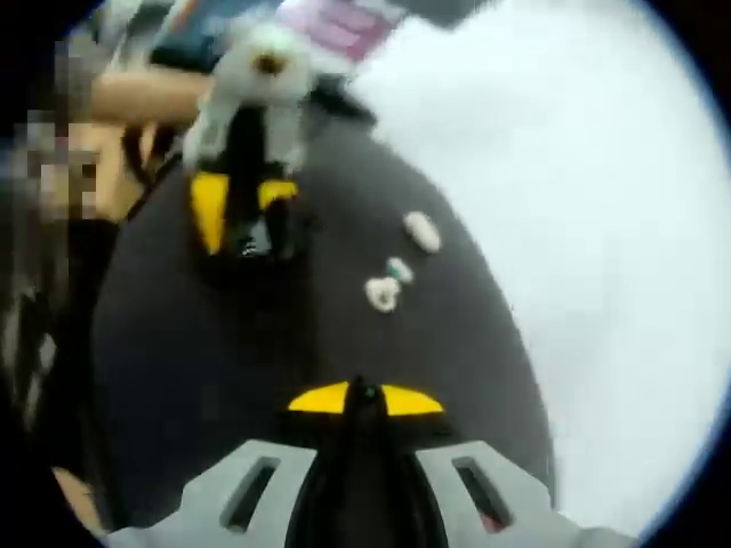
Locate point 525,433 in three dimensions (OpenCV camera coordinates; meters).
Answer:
(0.247, 0.246, 0.252)

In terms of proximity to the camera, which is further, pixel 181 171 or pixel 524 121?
pixel 524 121

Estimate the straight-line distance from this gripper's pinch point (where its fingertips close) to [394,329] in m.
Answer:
0.07

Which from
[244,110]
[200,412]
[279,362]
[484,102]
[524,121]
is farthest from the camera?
[484,102]

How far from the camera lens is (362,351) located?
159 mm

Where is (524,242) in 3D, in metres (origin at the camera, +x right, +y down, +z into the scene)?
(0.426, -0.086, 0.546)

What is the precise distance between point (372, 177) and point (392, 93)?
1.19m

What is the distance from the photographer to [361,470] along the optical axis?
0.10 metres

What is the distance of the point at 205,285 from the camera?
0.363 feet

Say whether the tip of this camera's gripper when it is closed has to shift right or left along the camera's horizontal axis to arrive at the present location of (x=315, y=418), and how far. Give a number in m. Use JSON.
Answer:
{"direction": "left", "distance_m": 0.029}

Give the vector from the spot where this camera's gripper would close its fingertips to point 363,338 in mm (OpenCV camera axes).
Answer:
(-13, -10, 39)

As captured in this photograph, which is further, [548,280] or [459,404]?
[548,280]

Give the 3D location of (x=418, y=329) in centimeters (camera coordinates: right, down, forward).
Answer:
(4.8, 5.1, 21.6)

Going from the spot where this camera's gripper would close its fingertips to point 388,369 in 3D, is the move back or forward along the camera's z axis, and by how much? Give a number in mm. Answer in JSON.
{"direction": "forward", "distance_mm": 36}

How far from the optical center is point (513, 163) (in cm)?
58.7

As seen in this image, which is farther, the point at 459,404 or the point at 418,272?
the point at 418,272

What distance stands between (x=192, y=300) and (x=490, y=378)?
0.32 m

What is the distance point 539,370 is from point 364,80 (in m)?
2.10

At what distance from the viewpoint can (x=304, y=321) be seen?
5.61 inches

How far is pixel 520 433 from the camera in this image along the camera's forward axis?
0.787 ft

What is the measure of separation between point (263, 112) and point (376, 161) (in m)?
0.35

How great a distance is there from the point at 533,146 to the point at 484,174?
0.20m

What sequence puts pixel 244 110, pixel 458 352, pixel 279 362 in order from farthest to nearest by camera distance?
pixel 458 352 > pixel 244 110 > pixel 279 362

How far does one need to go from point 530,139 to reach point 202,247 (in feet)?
2.77

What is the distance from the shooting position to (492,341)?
1.077 ft

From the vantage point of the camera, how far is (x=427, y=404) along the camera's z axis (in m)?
0.08

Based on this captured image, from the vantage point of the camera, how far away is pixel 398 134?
3.401ft
